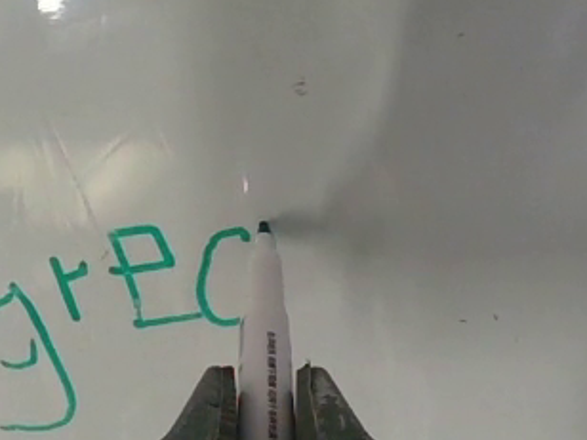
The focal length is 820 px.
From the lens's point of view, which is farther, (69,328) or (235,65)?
(69,328)

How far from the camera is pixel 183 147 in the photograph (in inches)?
7.44

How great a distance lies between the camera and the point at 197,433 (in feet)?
0.359

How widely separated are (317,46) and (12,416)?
0.128 m

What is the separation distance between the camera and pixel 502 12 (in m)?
0.181

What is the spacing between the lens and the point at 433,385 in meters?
0.227

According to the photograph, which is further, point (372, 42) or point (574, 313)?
point (574, 313)

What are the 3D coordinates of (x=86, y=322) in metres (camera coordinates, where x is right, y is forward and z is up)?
(-0.053, 0.208, -0.027)

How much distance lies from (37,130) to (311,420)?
0.103 metres

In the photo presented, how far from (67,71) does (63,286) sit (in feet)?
0.179

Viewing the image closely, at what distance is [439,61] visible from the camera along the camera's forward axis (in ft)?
0.607

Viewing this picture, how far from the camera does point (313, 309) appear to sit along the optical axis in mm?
212

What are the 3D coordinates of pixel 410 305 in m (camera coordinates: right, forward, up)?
(0.030, 0.214, -0.023)

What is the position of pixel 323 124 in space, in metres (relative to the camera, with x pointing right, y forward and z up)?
(0.006, 0.189, 0.021)

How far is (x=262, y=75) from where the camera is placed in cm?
18.3

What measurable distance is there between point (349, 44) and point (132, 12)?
0.153 feet

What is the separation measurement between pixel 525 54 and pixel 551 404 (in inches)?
4.13

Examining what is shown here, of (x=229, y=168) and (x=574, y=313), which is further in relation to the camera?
(x=574, y=313)

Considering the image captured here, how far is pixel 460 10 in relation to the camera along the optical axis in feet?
0.591

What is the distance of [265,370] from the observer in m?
0.130

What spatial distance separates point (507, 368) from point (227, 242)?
0.088 metres
